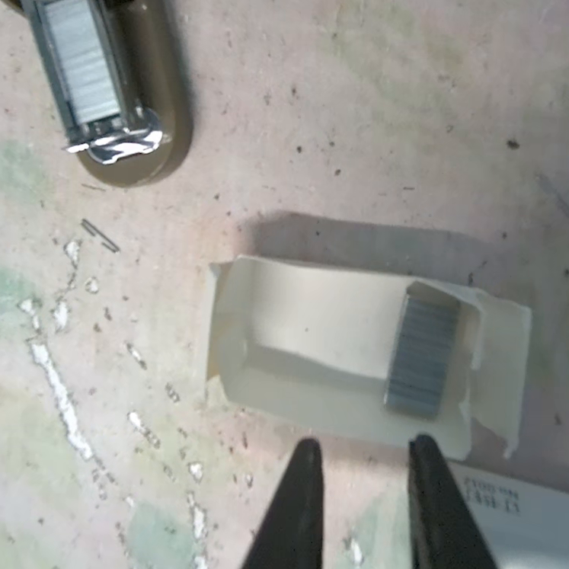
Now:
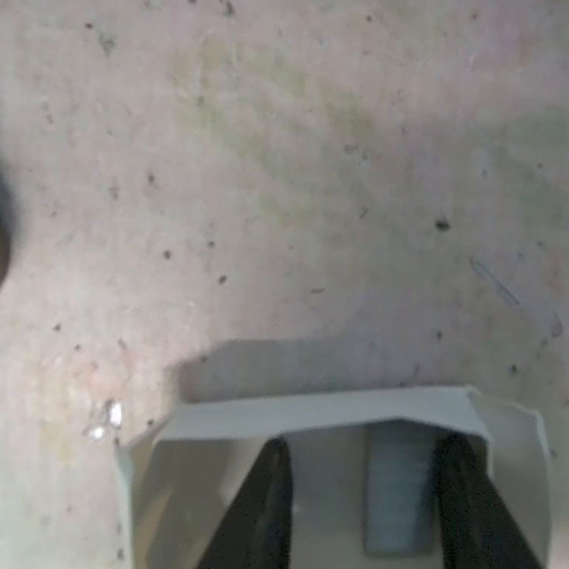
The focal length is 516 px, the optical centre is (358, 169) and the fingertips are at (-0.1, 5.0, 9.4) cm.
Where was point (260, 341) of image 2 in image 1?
[360, 224]
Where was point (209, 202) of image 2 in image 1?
[334, 111]
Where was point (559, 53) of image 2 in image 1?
out of view
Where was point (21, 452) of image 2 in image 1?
[180, 290]
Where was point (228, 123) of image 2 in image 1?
[352, 53]
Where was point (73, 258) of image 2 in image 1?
[234, 146]
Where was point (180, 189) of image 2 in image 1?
[314, 100]
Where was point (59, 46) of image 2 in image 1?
out of view
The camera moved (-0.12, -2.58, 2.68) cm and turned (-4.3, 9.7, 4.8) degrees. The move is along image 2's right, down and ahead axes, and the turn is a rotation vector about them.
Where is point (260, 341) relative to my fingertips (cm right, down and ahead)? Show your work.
Same point in image 1: (360, 224)
Lens distortion: small
With the camera's turn undone = (360, 224) rotated by (4.3, -9.7, -4.8) degrees = (275, 189)
Parallax in y = 189 - 341 = -152 px
Pixels from centre = 189 - 169 = 20 px
Depth = (focal length · move down - pixels from centre · move ahead) / parallax = (516 · (-2.58) - 20 · 2.68) / (-152) = (-1331.28 - 53.6) / (-152) = -1384.88 / (-152) = 9.1 cm
Right of the camera ≈ -1.7 cm
Down from the camera ≈ 2.8 cm
Offset = (right, down, depth) - fingertips = (-1.7, 2.8, 9.1) - (-0.1, 5.0, 9.4) = (-1.6, -2.2, -0.3) cm
If I closed now, would that point be between the fingertips? no
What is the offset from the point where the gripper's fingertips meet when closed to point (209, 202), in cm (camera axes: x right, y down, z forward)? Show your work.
Same point in image 1: (334, 111)
Lens distortion: small
With the camera's turn undone = (334, 111) rotated by (4.3, -9.7, -4.8) degrees = (238, 76)
Parallax in y = 76 - 202 = -126 px
Pixels from centre = 76 - 169 = -93 px
Depth = (focal length · move down - pixels from centre · move ahead) / parallax = (516 · (-2.58) - (-93) · 2.68) / (-126) = (-1331.28 - (-249.24)) / (-126) = -1082.04 / (-126) = 8.6 cm
Right of the camera = (x - centre x) · depth / focal length = (209 - 358) · 8.6 / 516 = -2.5 cm
Down from the camera = (y - centre y) · depth / focal length = (202 - 169) · 8.6 / 516 = 0.6 cm
Offset = (right, down, depth) - fingertips = (-2.5, 0.6, 8.6) - (-0.1, 5.0, 9.4) = (-2.4, -4.4, -0.8) cm
If I closed now, would that point be between the fingertips? no
